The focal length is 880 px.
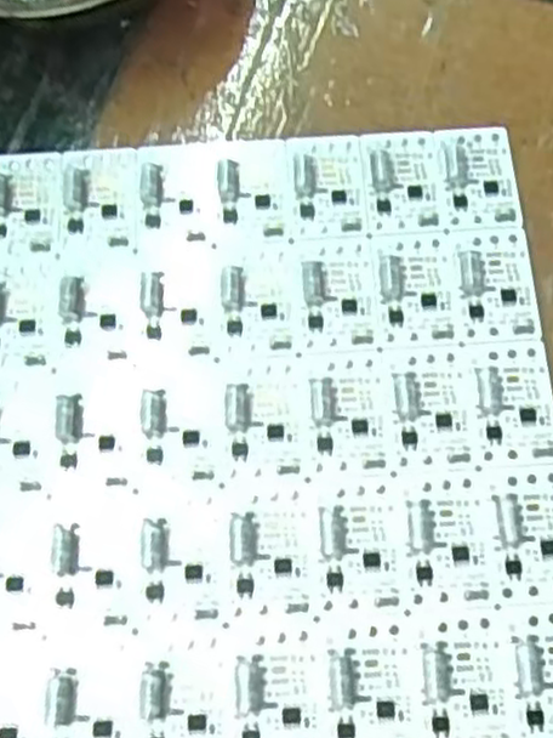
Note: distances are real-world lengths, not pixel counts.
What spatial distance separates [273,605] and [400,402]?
2.77 inches

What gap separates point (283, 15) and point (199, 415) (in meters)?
0.157

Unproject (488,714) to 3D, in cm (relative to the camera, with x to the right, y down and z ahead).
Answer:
(5.8, 9.4, 23.6)

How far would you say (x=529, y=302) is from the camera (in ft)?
0.914

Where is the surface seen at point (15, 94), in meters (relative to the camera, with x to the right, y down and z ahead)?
(-0.094, -0.099, 0.323)

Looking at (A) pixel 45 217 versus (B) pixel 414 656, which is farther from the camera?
(A) pixel 45 217

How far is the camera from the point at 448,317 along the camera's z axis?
27.8cm

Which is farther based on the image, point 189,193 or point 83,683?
point 189,193

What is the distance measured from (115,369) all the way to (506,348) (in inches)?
4.83

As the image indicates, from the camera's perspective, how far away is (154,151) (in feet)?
1.000

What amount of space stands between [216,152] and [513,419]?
13.4 cm

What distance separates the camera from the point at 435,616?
24.6cm

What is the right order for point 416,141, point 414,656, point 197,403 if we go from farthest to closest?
point 416,141 > point 197,403 > point 414,656

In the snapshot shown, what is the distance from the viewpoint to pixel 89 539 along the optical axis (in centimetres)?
25.9

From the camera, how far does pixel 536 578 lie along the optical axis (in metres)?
0.249

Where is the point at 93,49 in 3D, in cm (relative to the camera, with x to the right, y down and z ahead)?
(-6.7, -11.7, 32.7)

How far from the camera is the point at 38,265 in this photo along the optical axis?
0.958 feet

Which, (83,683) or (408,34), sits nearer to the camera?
(83,683)

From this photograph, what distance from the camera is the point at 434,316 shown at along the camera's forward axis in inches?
10.97

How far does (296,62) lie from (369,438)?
143mm

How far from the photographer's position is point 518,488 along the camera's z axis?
258mm

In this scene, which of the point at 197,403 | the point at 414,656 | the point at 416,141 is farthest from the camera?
the point at 416,141

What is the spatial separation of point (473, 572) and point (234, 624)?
70 mm
